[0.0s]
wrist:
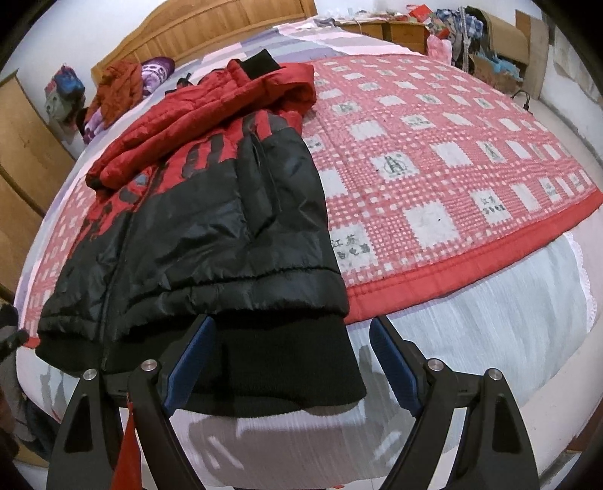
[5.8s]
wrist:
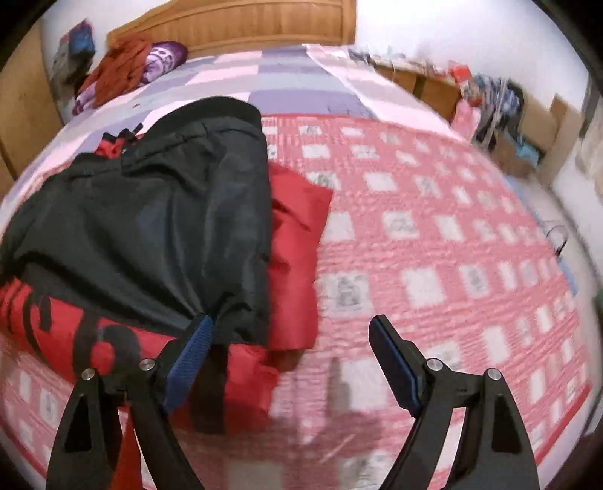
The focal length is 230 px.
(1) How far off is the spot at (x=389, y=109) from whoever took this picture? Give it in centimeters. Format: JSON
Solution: {"estimate_cm": 51.7}
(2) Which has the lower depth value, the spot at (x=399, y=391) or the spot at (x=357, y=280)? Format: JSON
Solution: {"estimate": "spot at (x=399, y=391)"}
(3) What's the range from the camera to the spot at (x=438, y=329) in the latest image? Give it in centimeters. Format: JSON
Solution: {"estimate_cm": 18.1}
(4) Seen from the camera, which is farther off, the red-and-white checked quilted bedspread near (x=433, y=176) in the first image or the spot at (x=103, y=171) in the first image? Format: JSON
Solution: {"estimate": "spot at (x=103, y=171) in the first image"}
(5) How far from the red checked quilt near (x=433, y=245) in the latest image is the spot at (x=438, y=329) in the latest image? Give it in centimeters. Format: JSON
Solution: {"estimate_cm": 10.5}
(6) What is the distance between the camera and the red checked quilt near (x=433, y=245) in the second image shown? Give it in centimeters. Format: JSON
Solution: {"estimate_cm": 23.9}
